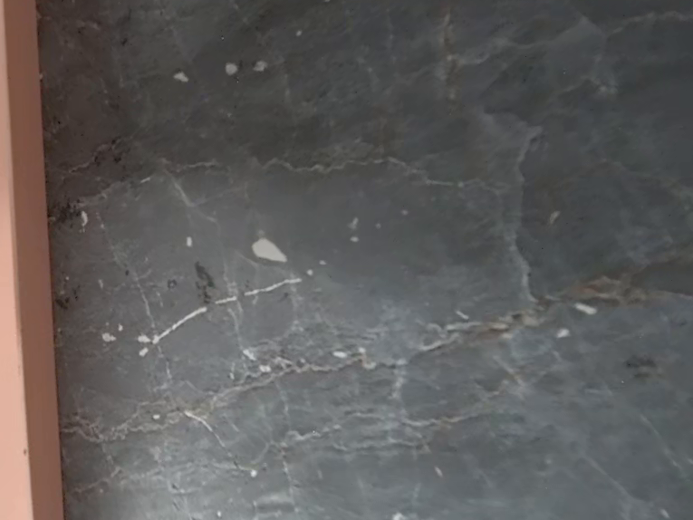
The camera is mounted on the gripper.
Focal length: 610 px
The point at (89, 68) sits 16.1 centimeters from the camera.
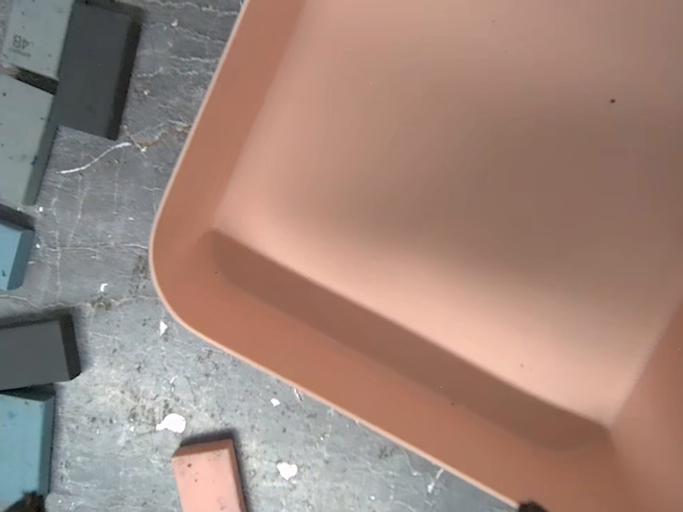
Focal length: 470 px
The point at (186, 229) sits 16.7 centimeters from the camera.
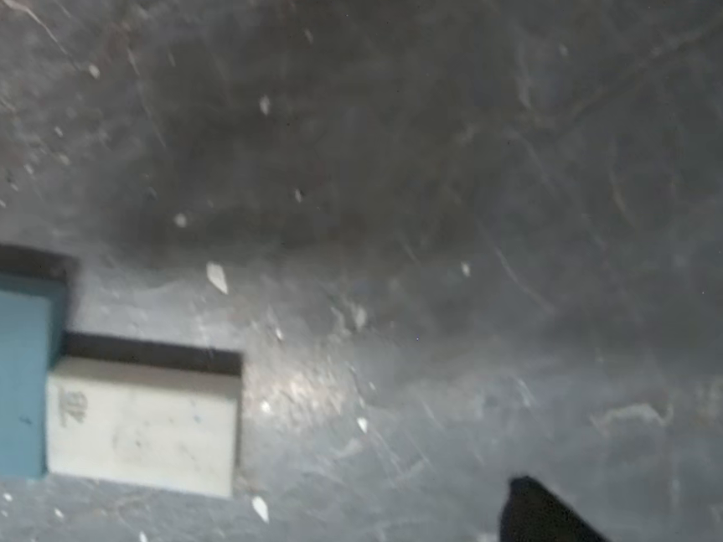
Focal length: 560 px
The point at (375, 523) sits 15.4 centimeters from the camera.
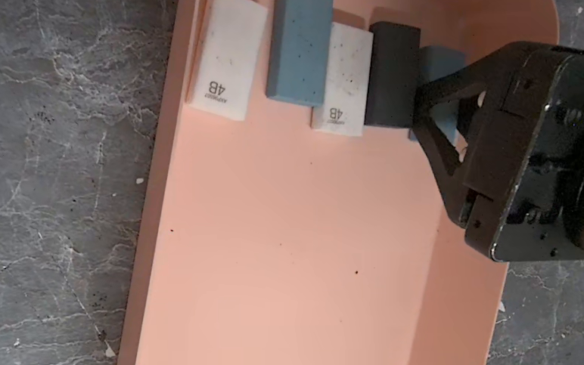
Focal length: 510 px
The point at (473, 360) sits 26.3 centimeters from the camera.
